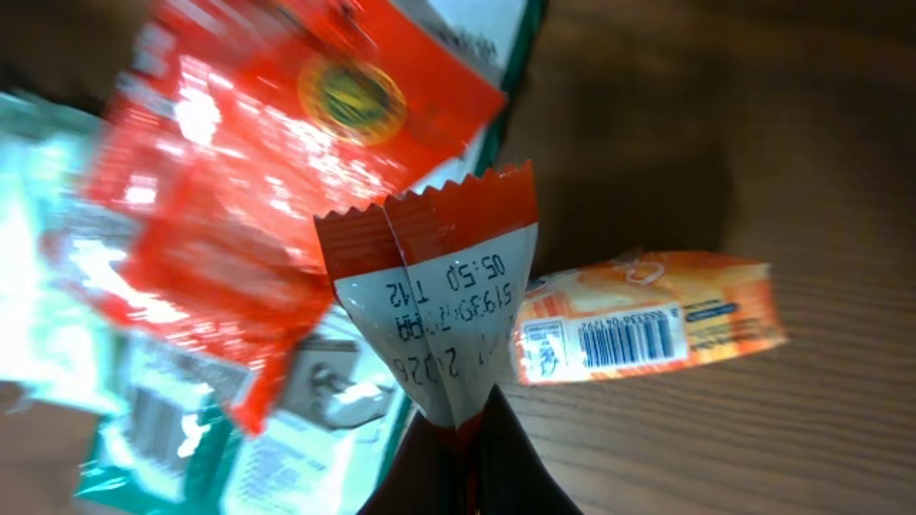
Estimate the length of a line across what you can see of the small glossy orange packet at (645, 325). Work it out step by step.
Actual span ≈ 3.4 cm
Edge pixels: (633, 259), (654, 373)
Span in pixels = √((654 - 633)² + (373 - 259)²) = 116 px
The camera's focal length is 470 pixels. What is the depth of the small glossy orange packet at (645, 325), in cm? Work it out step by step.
Distance from the camera = focal length · actual span / span in pixels = 470 · 3.4 / 116 = 13.8 cm
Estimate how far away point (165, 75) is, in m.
0.129
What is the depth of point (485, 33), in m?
0.161
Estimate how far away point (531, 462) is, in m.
0.064
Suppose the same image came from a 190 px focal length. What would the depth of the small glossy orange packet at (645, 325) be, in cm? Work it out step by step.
Distance from the camera = focal length · actual span / span in pixels = 190 · 3.4 / 116 = 5.6 cm
